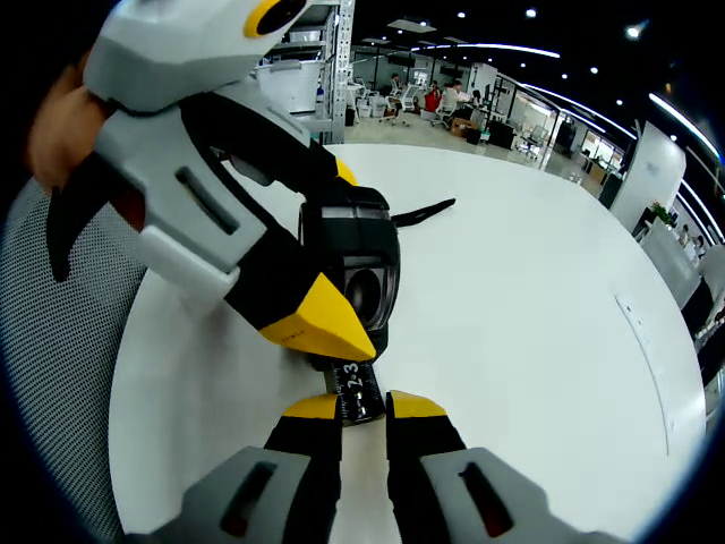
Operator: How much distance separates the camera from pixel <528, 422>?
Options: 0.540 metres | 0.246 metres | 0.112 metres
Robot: 0.112 metres
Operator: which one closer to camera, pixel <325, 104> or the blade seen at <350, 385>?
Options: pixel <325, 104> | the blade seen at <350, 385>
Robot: the blade seen at <350, 385>
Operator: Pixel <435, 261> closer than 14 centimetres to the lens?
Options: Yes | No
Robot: No
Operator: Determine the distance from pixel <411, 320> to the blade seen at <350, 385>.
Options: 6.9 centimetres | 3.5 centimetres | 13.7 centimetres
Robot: 6.9 centimetres
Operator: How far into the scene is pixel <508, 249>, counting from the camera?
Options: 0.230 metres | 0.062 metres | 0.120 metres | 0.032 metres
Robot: 0.230 metres
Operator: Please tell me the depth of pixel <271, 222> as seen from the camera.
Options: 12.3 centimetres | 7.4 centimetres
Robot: 7.4 centimetres
